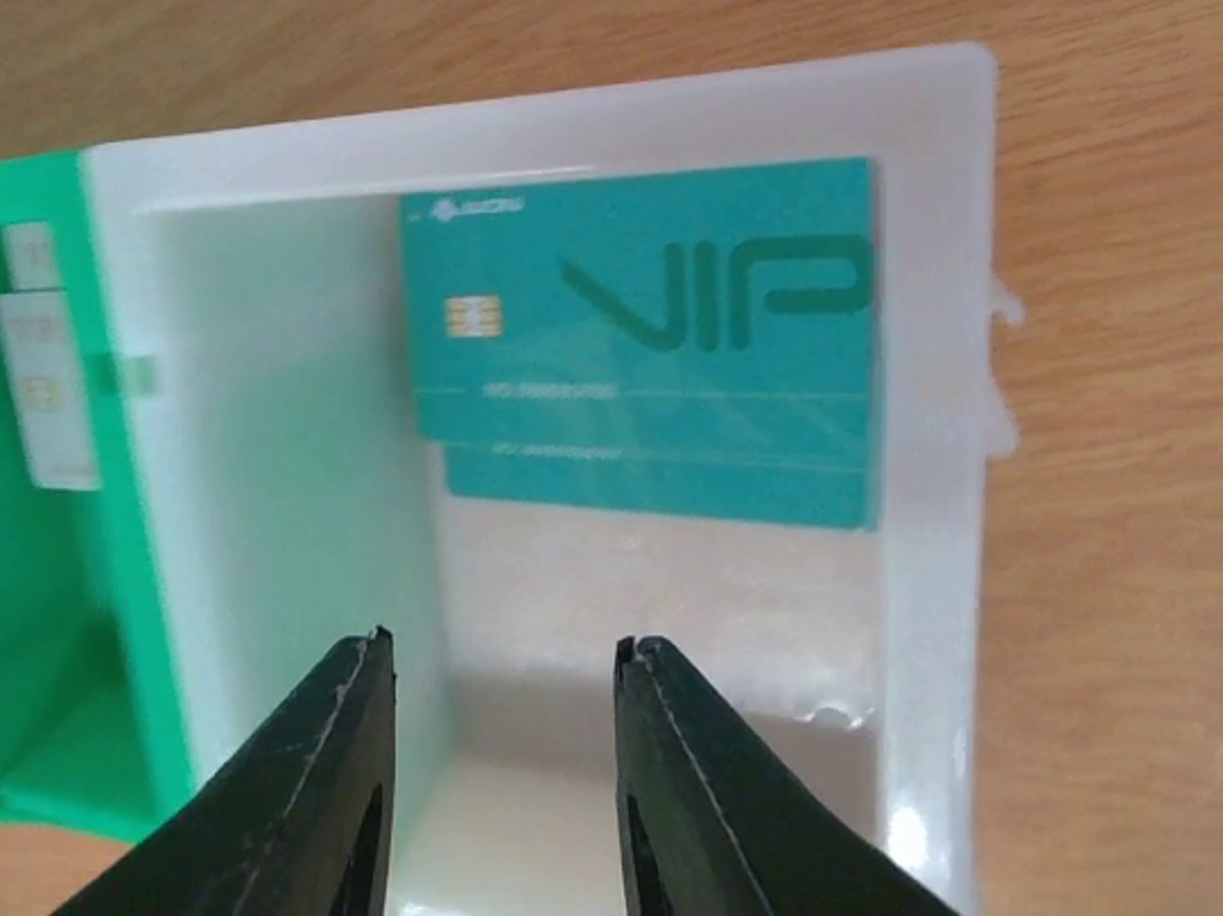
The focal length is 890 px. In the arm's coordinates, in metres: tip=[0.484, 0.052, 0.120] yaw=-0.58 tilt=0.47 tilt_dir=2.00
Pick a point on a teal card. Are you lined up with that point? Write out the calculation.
Teal card: pixel (643, 344)
Going straight down, the gripper lands at: (682, 455)
Offset right in the image ≈ -0.008 m
Offset up in the image ≈ 0.021 m
Image right, in the arm's axes = (cos(yaw), sin(yaw)) = (cos(-0.58), sin(-0.58)) = (0.836, -0.548)
Image up, in the arm's axes = (-sin(yaw), cos(yaw)) = (0.548, 0.836)
Move = offset right × image right + offset up × image up = -0.008 × (0.836, -0.548) + 0.021 × (0.548, 0.836) = (0.005, 0.022) m
New position = tip + move = (0.484, 0.052) + (0.005, 0.022) = (0.489, 0.074) m
Distance to move = √(0.005² + 0.022²) = 0.023 m
Lined up (within 0.02 m)? 0.023 ≥ 0.02, so no
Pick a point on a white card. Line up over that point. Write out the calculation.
White card: pixel (35, 326)
Going straight down, the gripper lands at: (682, 455)
Offset right in the image ≈ -0.169 m
Offset up in the image ≈ 0.016 m
Image right, in the arm's axes = (cos(yaw), sin(yaw)) = (cos(-0.58), sin(-0.58)) = (0.836, -0.548)
Image up, in the arm's axes = (-sin(yaw), cos(yaw)) = (0.548, 0.836)
Move = offset right × image right + offset up × image up = -0.169 × (0.836, -0.548) + 0.016 × (0.548, 0.836) = (-0.133, 0.106) m
New position = tip + move = (0.484, 0.052) + (-0.133, 0.106) = (0.351, 0.158) m
Distance to move = √((-0.133)² + 0.106²) = 0.170 m
Lined up before moving (within 0.02 m)? 0.170 ≥ 0.02, so no
